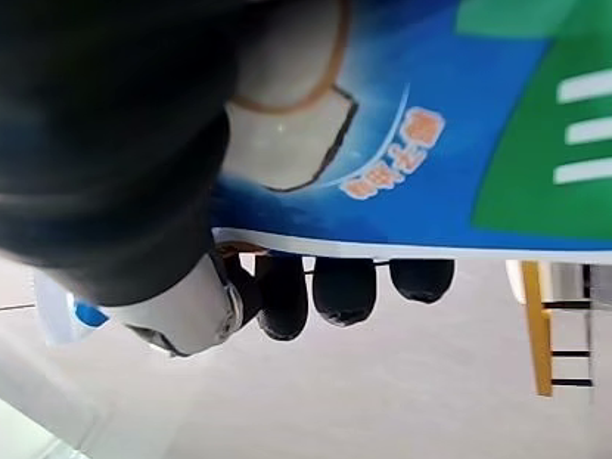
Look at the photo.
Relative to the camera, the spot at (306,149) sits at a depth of 0.100 m.
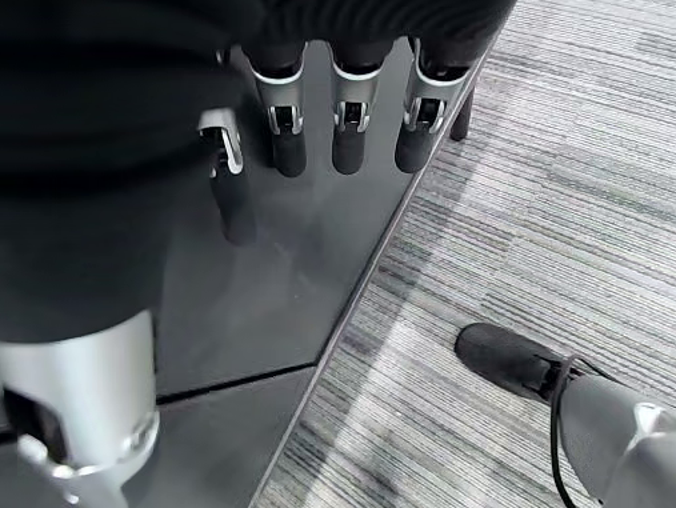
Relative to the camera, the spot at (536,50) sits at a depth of 0.633 m.
